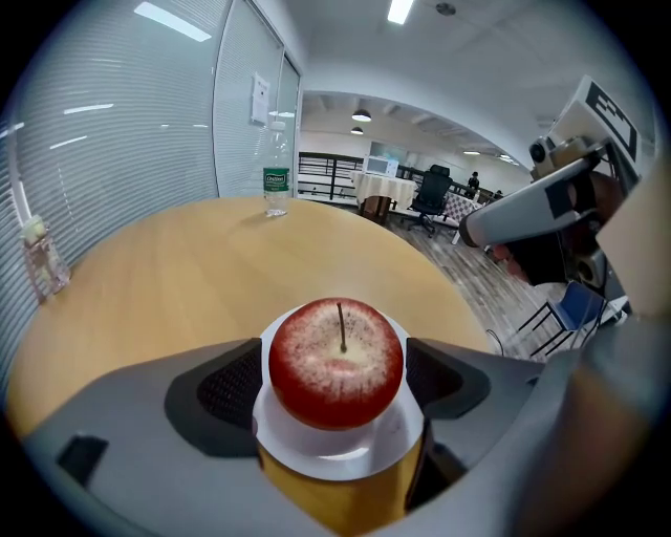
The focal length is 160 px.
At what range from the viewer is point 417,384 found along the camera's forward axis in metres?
0.08

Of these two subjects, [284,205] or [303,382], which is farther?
[284,205]

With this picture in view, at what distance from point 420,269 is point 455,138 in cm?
540.2

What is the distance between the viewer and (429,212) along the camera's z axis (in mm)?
2127

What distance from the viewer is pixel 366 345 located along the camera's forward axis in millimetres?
82

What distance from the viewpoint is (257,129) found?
1158 mm

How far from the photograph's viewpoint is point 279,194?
36.9 cm

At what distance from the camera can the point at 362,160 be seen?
2.64m

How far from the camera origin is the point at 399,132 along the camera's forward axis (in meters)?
3.14

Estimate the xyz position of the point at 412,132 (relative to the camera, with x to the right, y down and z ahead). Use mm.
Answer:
(2002, -3470, 3094)

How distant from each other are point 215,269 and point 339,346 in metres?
0.23

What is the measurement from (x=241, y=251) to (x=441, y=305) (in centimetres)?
32.7

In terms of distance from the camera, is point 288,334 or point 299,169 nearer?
point 288,334

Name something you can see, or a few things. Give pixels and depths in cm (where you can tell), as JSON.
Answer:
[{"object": "small white plate", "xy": [339, 462]}, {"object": "small clear jar", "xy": [41, 260]}, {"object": "water bottle", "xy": [276, 189]}, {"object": "red apple", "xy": [337, 361], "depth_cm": 7.5}]

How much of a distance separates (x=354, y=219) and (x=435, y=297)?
294mm

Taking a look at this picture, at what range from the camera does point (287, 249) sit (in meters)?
0.27

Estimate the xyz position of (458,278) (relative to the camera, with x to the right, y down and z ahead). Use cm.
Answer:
(140.5, 12.6, 152.5)

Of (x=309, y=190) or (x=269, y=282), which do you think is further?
(x=309, y=190)
